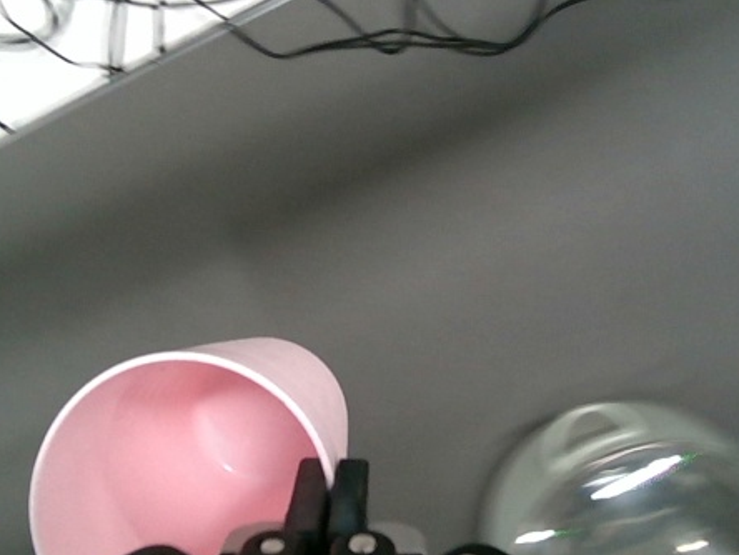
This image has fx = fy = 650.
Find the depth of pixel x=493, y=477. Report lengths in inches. Around 24.4 inches.
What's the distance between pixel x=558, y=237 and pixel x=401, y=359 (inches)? It's about 7.4 inches.
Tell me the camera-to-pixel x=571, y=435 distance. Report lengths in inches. The camera is 20.3 inches from pixel x=571, y=435.
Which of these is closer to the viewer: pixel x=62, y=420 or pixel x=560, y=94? That would be pixel x=62, y=420.
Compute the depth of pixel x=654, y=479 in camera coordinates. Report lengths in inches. 22.8 inches or so.
